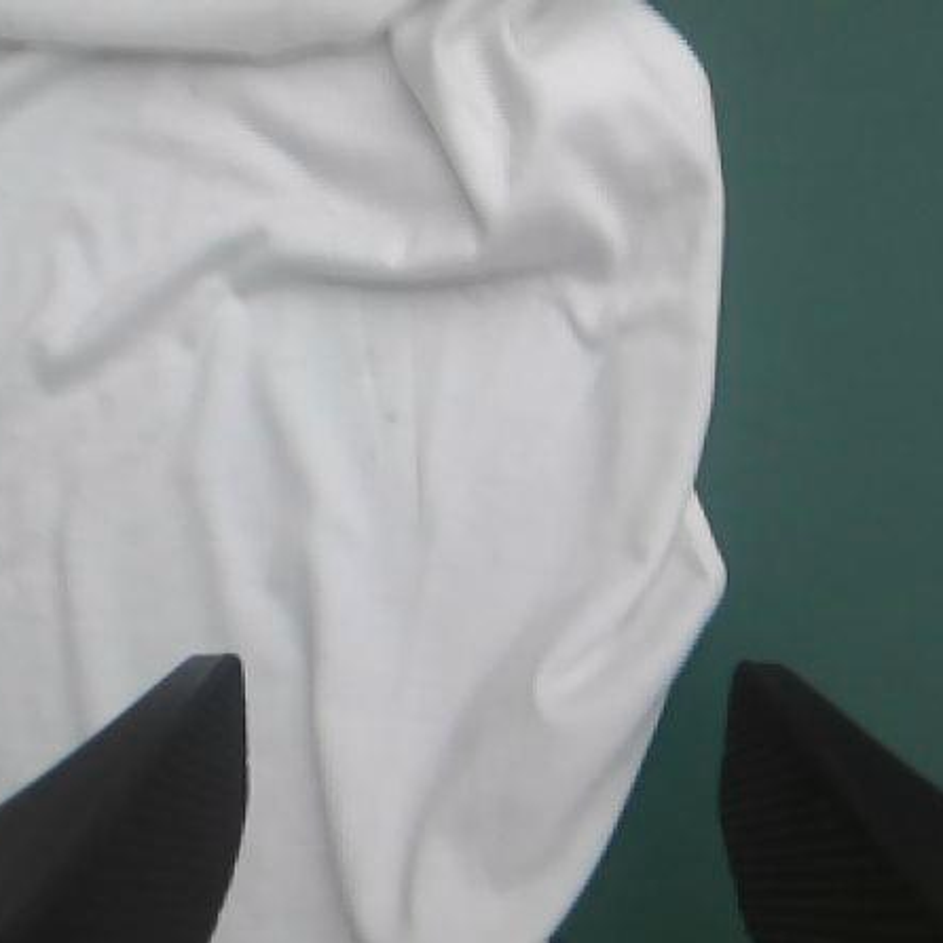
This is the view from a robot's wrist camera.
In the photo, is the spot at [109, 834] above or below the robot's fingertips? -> below
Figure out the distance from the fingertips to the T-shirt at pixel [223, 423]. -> ~26.2 centimeters
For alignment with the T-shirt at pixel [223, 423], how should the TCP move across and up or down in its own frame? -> left: 8.9 centimeters and down: 4.4 centimeters
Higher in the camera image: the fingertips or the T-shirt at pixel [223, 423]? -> the T-shirt at pixel [223, 423]
